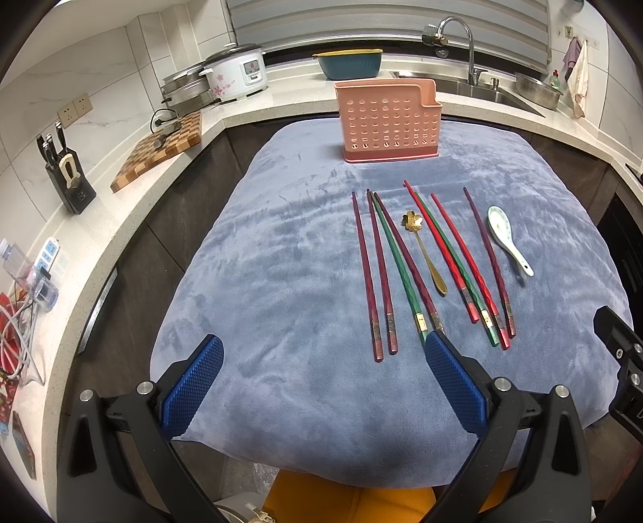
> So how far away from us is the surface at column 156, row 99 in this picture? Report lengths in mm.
833 mm
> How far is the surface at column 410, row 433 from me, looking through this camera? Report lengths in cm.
16.2 cm
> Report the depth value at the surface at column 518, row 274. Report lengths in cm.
23.2 cm
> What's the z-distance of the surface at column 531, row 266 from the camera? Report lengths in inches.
9.1 in
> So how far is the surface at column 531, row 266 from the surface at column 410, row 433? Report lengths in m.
0.248 m
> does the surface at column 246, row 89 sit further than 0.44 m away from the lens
yep
